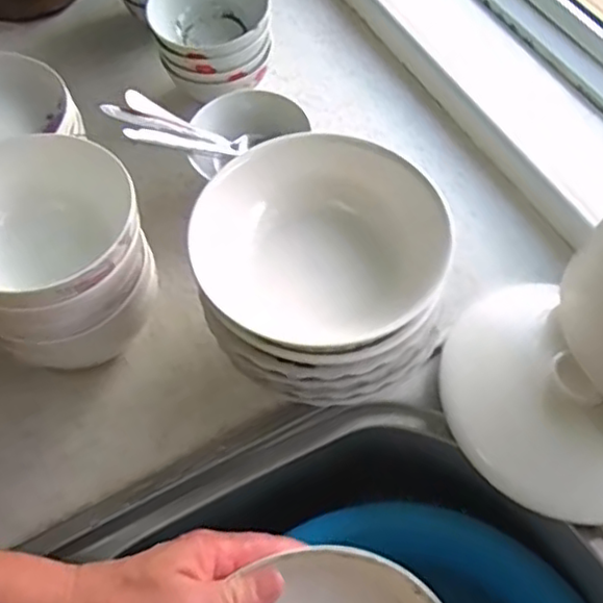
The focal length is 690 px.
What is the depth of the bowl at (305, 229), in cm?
47.1
